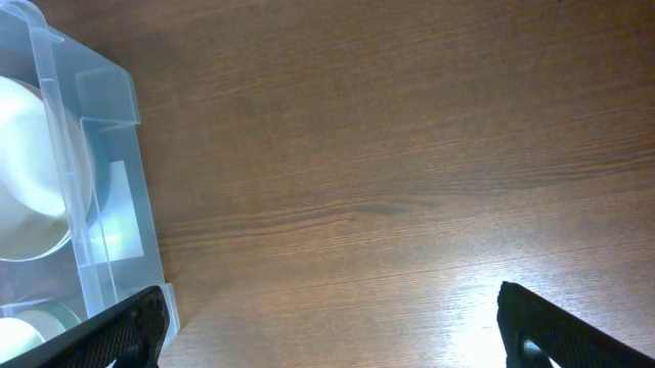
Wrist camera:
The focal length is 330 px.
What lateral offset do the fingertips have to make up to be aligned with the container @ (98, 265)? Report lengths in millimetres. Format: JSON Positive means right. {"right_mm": -205}
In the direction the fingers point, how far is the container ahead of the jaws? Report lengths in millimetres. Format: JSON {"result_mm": 166}
